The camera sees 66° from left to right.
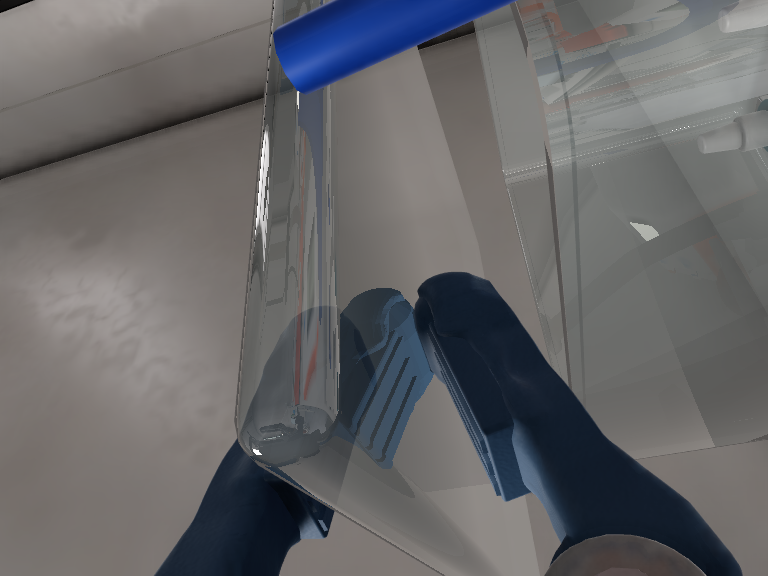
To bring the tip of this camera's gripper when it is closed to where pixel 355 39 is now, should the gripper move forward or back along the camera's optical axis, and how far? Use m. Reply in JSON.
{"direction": "back", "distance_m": 0.043}

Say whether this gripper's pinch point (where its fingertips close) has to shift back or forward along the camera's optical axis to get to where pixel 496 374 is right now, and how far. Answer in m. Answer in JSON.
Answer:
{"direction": "back", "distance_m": 0.030}

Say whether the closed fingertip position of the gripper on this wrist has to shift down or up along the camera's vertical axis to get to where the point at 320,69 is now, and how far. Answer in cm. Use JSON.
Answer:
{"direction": "up", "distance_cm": 4.0}

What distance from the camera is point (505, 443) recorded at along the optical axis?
0.085 metres

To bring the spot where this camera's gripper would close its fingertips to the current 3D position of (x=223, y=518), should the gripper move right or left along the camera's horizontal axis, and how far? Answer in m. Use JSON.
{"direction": "left", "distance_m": 0.025}

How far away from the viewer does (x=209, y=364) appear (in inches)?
22.02

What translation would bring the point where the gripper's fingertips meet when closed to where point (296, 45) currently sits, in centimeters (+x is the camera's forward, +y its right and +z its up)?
(-4.1, -1.4, 4.3)

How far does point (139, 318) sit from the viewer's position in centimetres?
63.7

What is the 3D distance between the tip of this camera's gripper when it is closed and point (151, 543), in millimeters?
419

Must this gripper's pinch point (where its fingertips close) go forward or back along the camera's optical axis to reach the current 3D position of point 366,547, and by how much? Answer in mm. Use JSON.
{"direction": "forward", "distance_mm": 278}

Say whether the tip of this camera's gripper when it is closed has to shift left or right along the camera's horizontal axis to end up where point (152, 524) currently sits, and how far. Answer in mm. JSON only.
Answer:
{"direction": "left", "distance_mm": 183}

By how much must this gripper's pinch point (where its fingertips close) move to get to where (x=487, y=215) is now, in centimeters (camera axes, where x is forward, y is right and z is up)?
(45.5, 9.9, 8.0)

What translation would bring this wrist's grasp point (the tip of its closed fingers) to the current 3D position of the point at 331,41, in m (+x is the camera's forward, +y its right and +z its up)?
(-0.042, -0.009, 0.043)

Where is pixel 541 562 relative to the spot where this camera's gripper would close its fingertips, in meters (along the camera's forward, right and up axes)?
(0.239, 0.094, -0.158)

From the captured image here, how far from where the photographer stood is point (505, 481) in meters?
0.088

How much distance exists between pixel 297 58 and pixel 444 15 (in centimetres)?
2.1

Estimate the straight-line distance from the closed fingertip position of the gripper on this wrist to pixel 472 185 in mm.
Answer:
513

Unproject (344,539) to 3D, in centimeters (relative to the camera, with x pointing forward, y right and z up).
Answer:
(40.9, -2.7, -17.3)
